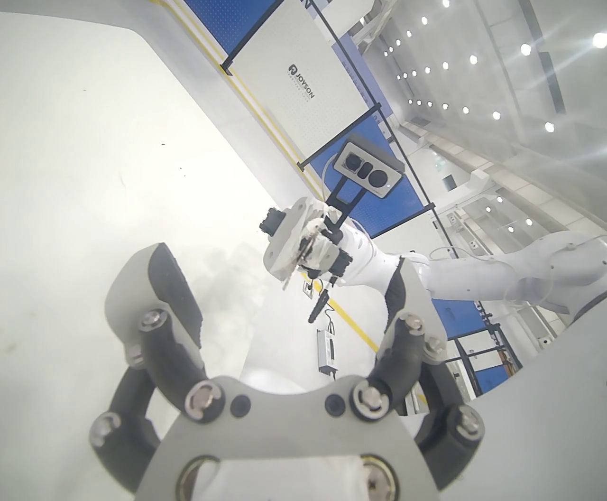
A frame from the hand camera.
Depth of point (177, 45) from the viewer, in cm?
199.2 cm
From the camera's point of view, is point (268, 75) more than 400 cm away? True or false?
False
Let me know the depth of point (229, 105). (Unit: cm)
232.5 cm
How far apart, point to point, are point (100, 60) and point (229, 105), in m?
2.327 m
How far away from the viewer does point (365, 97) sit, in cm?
255.6 cm
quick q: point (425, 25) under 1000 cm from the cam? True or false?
True
